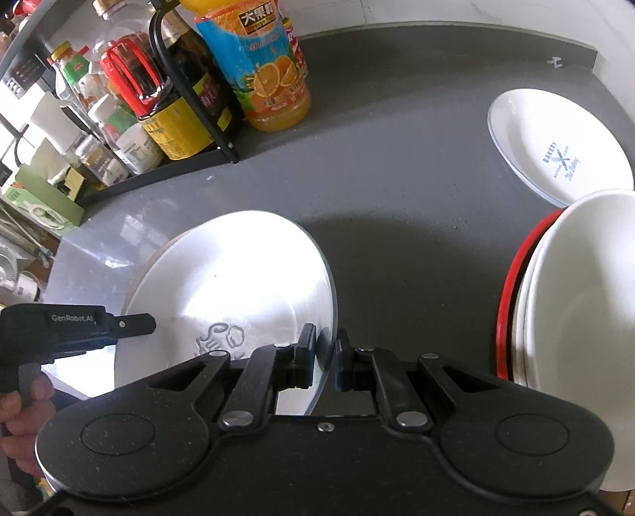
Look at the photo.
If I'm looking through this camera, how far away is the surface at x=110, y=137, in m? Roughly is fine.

The surface at x=110, y=137 sits about 0.30m away.

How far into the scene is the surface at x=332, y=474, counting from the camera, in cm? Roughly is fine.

Estimated at 4cm.

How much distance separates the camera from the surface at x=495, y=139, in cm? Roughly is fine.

About 23cm.

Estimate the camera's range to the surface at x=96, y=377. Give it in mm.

261mm, roughly.

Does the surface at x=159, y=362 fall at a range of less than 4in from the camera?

no

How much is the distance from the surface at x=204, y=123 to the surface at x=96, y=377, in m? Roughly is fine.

The distance is about 0.33m.

